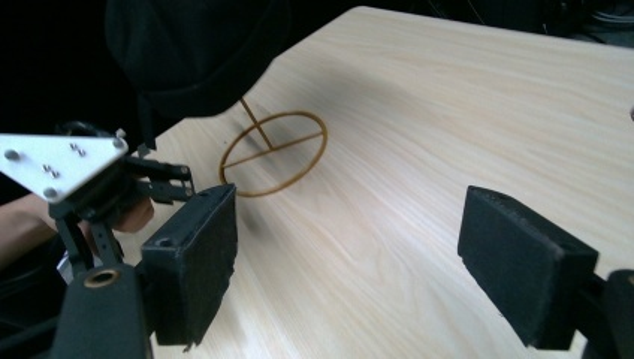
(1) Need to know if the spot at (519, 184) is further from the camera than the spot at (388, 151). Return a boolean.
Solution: false
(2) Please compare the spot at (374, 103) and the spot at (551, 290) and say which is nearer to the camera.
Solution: the spot at (551, 290)
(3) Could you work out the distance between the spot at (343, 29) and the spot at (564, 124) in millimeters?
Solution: 424 mm
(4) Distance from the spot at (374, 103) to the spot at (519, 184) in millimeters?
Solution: 206 mm
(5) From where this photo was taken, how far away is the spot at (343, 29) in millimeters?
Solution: 609 mm
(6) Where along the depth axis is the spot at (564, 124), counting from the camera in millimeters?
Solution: 306 mm
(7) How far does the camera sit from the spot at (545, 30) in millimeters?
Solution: 1229 mm
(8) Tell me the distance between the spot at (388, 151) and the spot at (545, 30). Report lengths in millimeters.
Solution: 1294 mm
